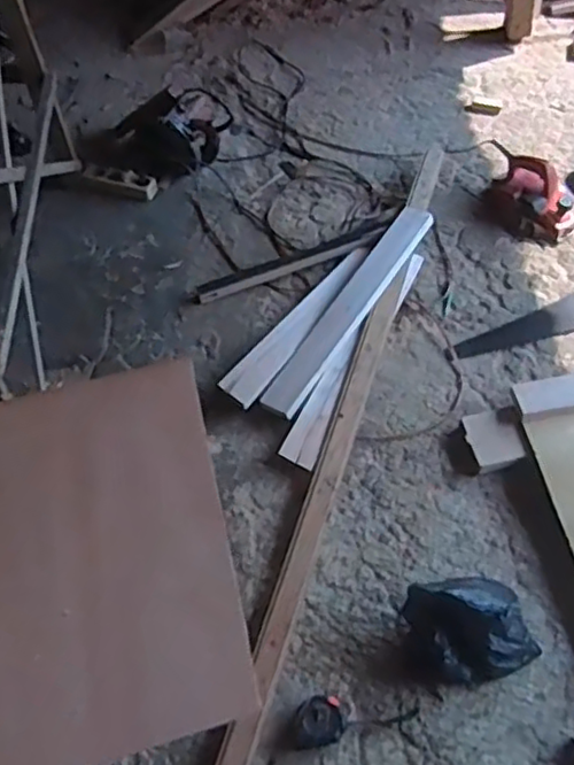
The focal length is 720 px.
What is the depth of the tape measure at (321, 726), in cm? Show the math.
Endpoints: (290, 724), (346, 724)
Physical span ≈ 9.5 cm
Span in pixels = 346 − 290 = 56 px
Distance from the camera = focal length × physical span / span in pixels = 720 × 9.5 / 56 = 122.1 cm
